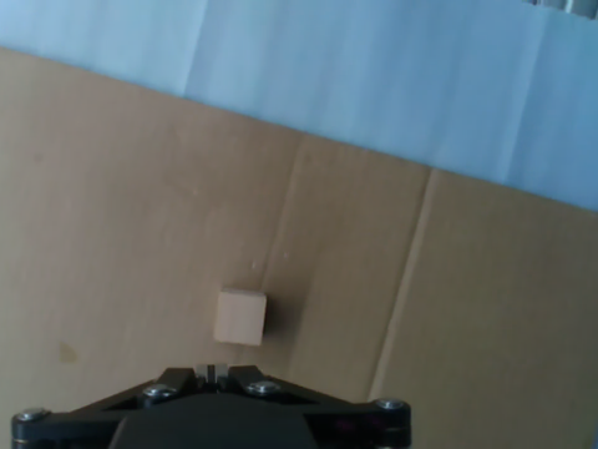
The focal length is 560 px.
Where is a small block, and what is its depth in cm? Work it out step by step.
Position in the image: (241, 304)
Edges: (237, 343), (243, 291)
Size in pixels = √((243 − 237)² + (343 − 291)²) = 52 px
Physical size ≈ 3.2 cm
Distance from the camera = focal length × physical size ÷ size in pixels = 560 × 3.2 ÷ 52 = 34.5 cm
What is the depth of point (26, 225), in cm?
37.8
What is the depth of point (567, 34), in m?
0.371
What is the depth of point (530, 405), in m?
0.367
